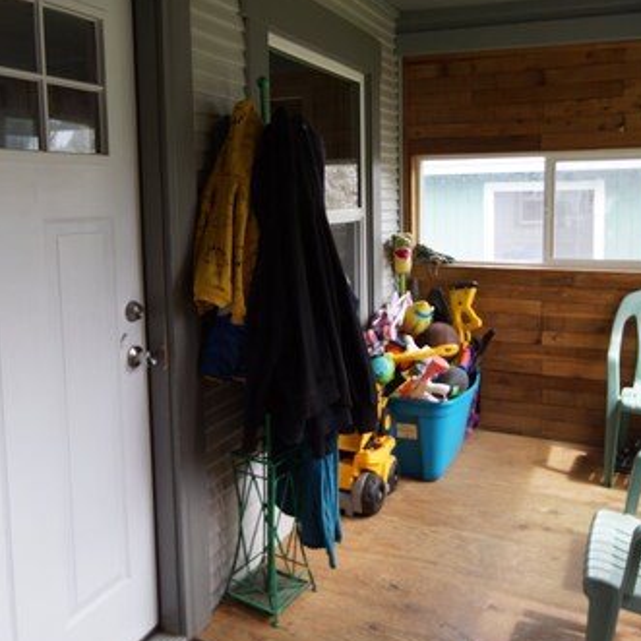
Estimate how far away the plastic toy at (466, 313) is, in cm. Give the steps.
Edge pixels: (459, 284), (468, 344)
True size ≈ 34.3 cm
Size in pixels = √((468 - 459)² + (344 - 284)²) = 61 px
Focal length ≈ 660 px
Distance from the camera = focal length × true size / size in pixels = 660 × 34.3 / 61 = 371.1 cm
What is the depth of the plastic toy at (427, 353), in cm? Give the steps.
Edge pixels: (386, 353), (459, 351)
True size ≈ 36.8 cm
Size in pixels = √((459 - 386)² + (353 - 351)²) = 73 px
Distance from the camera = focal length × true size / size in pixels = 660 × 36.8 / 73 = 332.7 cm
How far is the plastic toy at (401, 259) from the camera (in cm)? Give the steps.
Edge pixels: (401, 232), (401, 293)
True size ≈ 35.3 cm
Size in pixels = 293 - 232 = 61 px
Distance from the camera = focal length × true size / size in pixels = 660 × 35.3 / 61 = 381.9 cm
